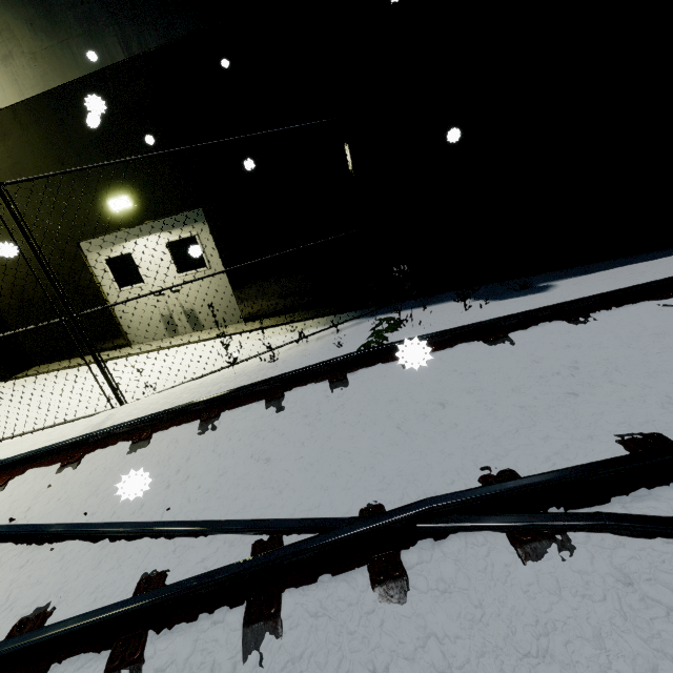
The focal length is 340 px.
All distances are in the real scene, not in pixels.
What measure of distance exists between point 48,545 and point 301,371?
2.42 m

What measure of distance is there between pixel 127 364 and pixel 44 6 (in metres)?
6.24

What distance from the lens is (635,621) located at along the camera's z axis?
52.7 inches

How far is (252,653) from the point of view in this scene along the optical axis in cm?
154

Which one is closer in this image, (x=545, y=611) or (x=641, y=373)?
(x=545, y=611)

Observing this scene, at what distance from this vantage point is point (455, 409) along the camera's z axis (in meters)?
2.75

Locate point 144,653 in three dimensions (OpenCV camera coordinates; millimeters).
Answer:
(-928, 1533, 1627)

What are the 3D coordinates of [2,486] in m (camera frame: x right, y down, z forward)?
(-3.37, 1.51, 3.39)

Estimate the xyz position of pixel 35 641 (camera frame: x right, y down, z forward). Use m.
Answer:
(-1.48, 1.50, 1.65)

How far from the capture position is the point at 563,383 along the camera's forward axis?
2699 mm

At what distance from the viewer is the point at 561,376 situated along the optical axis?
2789mm

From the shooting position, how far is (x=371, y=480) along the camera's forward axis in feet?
7.39

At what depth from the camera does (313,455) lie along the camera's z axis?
267 cm

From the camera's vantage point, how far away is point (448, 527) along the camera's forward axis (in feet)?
5.78

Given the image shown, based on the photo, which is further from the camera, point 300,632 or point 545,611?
point 300,632

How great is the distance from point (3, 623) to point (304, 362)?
3.08m

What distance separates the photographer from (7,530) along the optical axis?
2.58 meters

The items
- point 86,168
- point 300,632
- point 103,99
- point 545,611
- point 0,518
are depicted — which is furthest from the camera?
point 103,99

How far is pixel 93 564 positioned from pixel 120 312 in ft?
22.6

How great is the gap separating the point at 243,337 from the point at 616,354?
5812 mm

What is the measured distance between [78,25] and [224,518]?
807cm

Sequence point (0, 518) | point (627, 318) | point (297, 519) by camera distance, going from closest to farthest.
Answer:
point (297, 519), point (0, 518), point (627, 318)

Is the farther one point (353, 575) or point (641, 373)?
point (641, 373)
